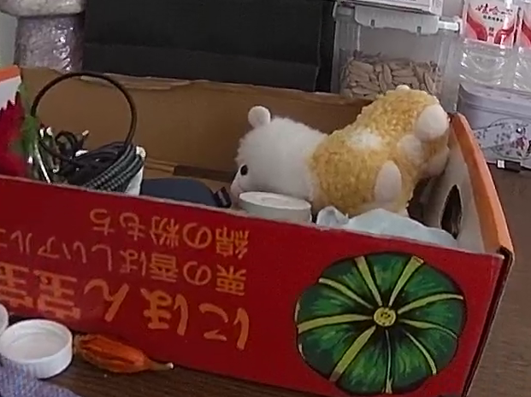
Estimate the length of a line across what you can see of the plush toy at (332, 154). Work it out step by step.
Physical size: about 12.8 cm
Opposite edges: (238, 162), (447, 145)
Size in the image = sqrt((447 - 238)^2 + (162 - 145)^2) = 210 px
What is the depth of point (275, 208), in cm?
33.1
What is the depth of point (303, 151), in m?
0.363
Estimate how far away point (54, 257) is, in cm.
23.9
